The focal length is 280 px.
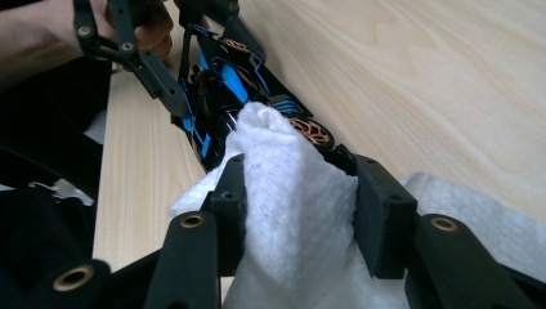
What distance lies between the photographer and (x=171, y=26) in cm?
23.1

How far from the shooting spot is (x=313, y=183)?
8.2 cm

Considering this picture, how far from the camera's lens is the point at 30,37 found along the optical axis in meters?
0.257

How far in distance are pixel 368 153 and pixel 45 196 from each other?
0.353m

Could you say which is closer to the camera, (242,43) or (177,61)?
(242,43)

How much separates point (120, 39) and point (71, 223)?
0.745 ft

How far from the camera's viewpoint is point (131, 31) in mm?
163

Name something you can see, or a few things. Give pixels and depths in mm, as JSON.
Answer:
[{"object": "car", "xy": [219, 90], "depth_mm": 162}, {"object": "bunched white wipe", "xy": [289, 193], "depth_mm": 76}]

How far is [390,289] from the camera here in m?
0.082

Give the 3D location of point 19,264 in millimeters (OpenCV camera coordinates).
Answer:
(-229, 100, 252)

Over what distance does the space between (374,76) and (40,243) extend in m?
0.331

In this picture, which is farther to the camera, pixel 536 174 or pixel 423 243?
pixel 536 174

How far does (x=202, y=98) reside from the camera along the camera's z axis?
6.48 inches

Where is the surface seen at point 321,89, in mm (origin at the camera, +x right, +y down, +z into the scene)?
(32, -43, 186)

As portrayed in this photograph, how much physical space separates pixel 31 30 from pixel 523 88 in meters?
0.368

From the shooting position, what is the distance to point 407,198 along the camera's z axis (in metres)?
0.070

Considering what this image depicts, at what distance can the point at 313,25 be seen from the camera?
228 millimetres

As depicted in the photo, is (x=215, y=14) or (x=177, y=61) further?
(x=177, y=61)
